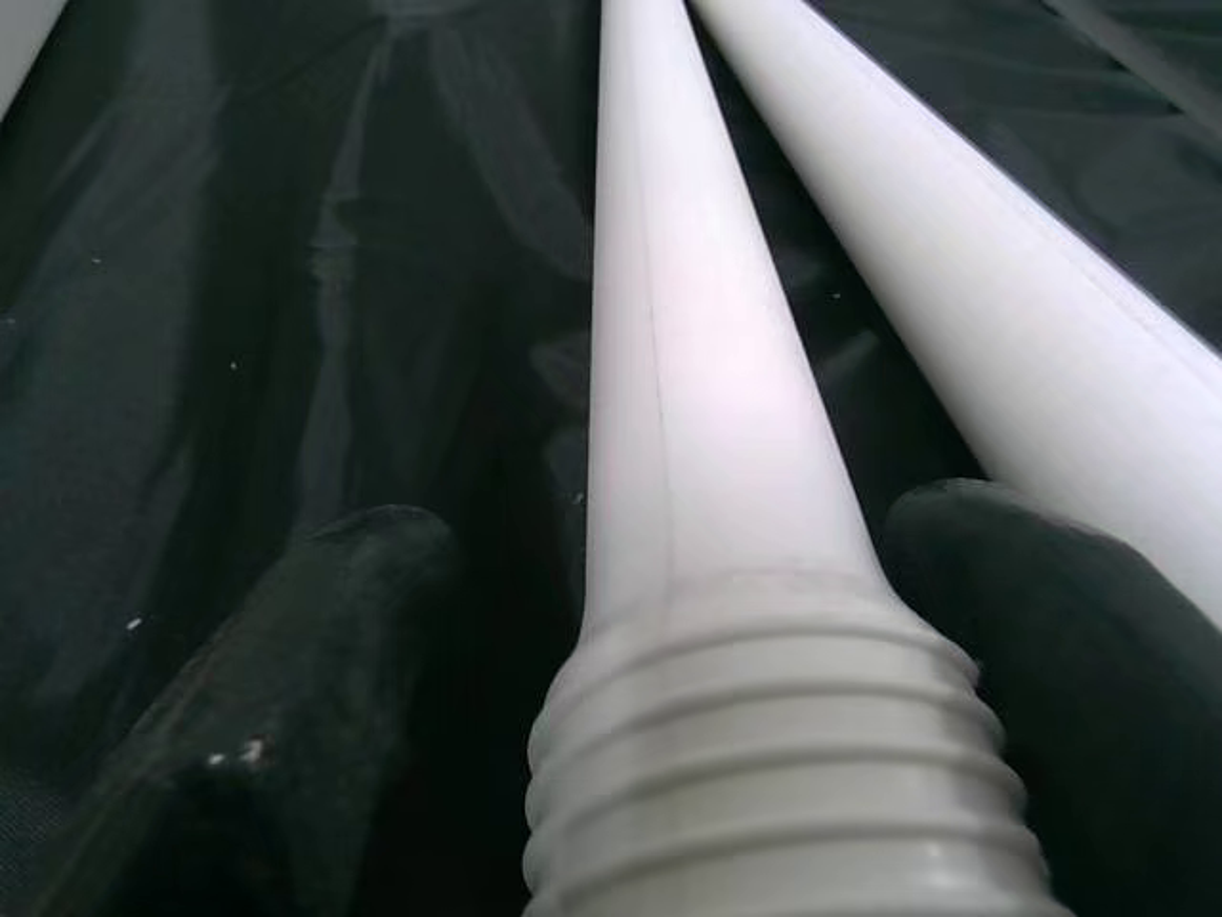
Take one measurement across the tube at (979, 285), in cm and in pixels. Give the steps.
True span ≈ 3.5 cm
Edges: (916, 360), (1044, 210)
Apparent span = sqrt((1044 - 916)^2 + (360 - 210)^2) = 197 px
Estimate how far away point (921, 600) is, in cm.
8.5
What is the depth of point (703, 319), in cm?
11.0
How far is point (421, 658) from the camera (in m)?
0.08
